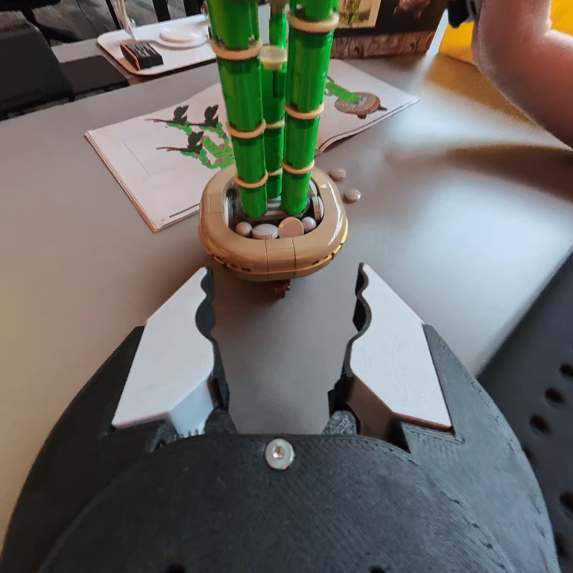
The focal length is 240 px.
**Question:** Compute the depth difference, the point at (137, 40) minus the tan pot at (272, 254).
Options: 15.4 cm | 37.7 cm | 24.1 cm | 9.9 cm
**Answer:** 24.1 cm

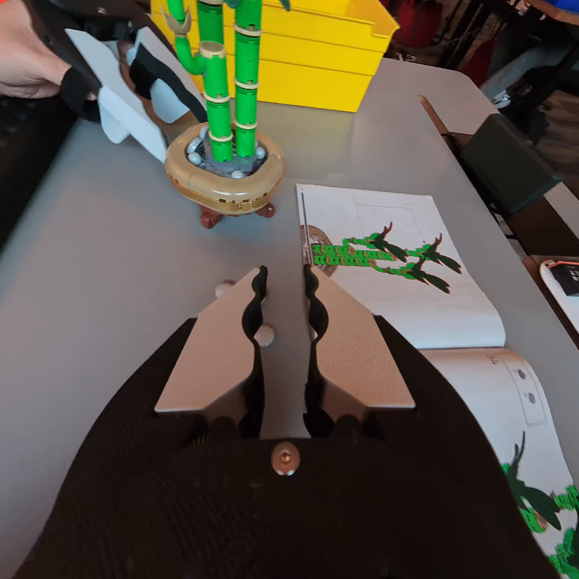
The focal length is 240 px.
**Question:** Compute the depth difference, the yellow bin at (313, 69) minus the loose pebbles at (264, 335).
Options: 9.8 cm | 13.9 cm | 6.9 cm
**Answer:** 13.9 cm

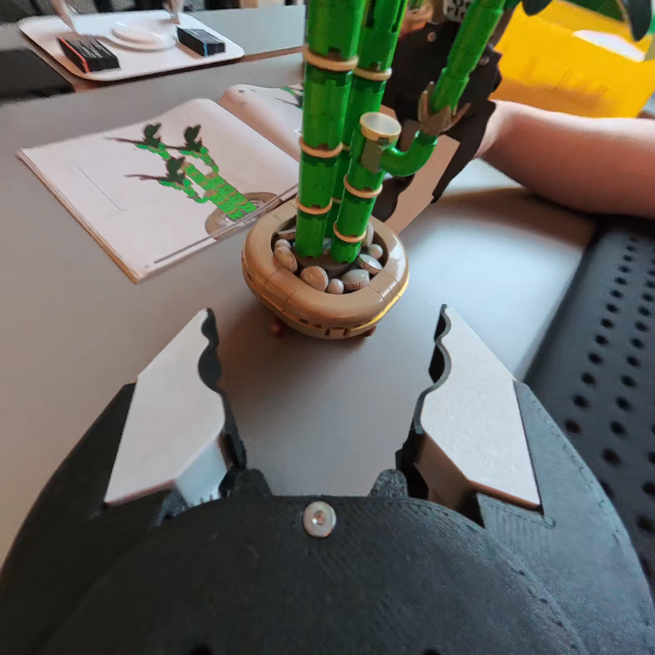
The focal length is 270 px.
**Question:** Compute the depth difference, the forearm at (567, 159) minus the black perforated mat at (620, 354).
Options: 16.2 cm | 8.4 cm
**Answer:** 8.4 cm

